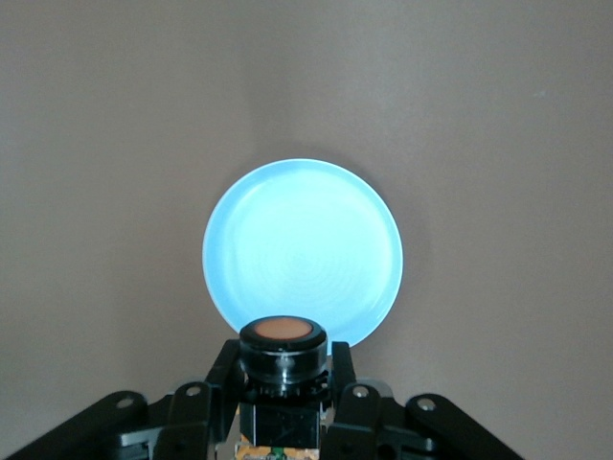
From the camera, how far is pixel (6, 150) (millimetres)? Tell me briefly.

Around 383 millimetres.

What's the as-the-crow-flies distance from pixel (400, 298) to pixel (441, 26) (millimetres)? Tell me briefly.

About 247 millimetres, straight-line.

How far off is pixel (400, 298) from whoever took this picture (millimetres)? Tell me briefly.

Maybe 353 millimetres.

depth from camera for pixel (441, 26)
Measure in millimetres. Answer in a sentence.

I'd say 324 millimetres.

